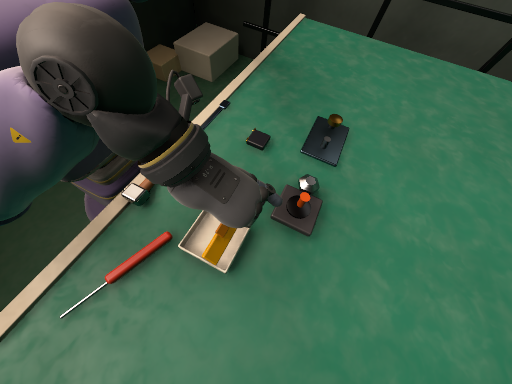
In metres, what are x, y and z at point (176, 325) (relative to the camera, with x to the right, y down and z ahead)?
(-0.127, 0.213, 0.308)

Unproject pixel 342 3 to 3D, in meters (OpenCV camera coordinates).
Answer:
(0.701, -1.529, 1.570)

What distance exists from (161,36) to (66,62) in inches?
98.26

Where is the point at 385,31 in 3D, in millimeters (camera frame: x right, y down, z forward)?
(1060, -1314, 1585)

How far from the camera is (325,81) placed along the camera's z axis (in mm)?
682

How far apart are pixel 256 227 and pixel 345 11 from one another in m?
2.104

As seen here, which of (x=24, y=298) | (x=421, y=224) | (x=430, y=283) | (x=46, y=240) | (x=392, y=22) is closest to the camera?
(x=24, y=298)

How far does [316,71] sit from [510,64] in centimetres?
187.4

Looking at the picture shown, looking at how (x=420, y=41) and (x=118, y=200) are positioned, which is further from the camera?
(x=420, y=41)

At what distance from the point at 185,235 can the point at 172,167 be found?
242 millimetres

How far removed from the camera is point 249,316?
1.059ft

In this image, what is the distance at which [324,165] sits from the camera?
49.5 cm

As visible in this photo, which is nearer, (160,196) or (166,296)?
(166,296)

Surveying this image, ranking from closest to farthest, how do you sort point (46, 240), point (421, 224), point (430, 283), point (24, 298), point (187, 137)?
1. point (187, 137)
2. point (24, 298)
3. point (430, 283)
4. point (421, 224)
5. point (46, 240)

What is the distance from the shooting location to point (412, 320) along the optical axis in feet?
1.117

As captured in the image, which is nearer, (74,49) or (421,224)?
(74,49)

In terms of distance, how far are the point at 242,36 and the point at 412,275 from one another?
8.426ft

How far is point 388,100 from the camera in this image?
65.9 centimetres

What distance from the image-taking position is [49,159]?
5.64 inches

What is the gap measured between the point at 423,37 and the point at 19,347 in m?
2.516

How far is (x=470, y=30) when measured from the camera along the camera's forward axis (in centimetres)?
139.0

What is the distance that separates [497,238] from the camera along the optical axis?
1.427 feet

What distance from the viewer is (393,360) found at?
0.310 meters
